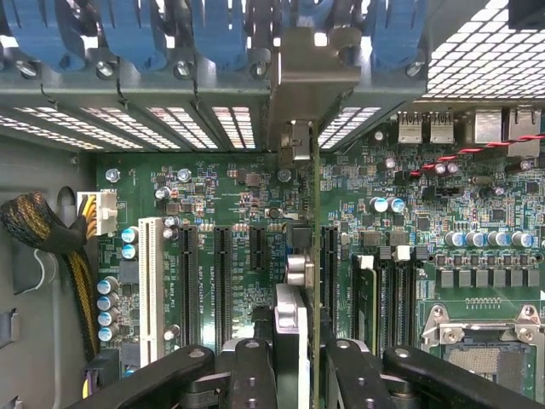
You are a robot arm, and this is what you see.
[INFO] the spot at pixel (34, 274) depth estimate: 15 centimetres.
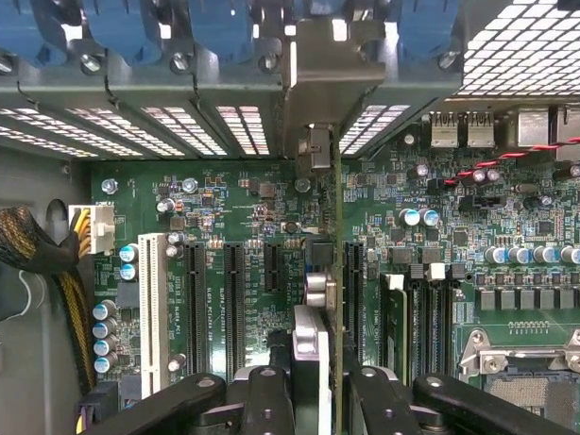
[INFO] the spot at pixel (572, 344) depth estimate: 20 centimetres.
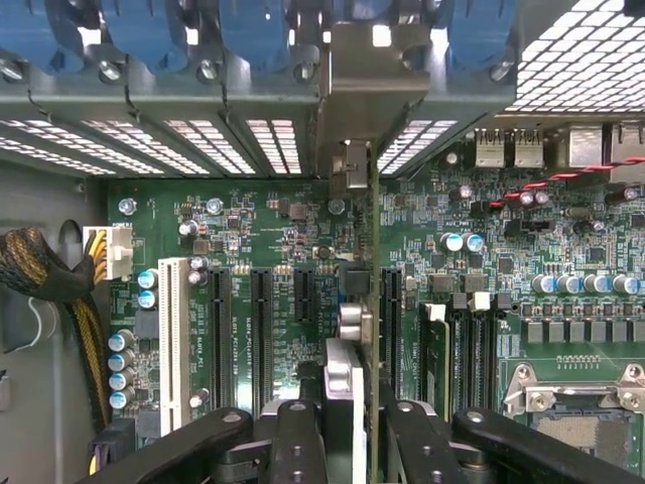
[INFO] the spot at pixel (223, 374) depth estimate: 19 centimetres.
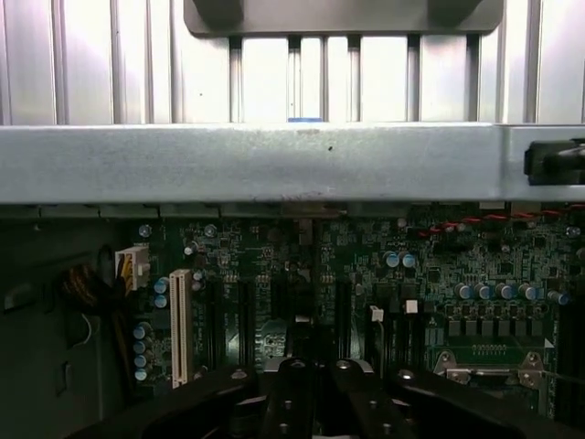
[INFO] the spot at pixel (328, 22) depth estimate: 23 centimetres.
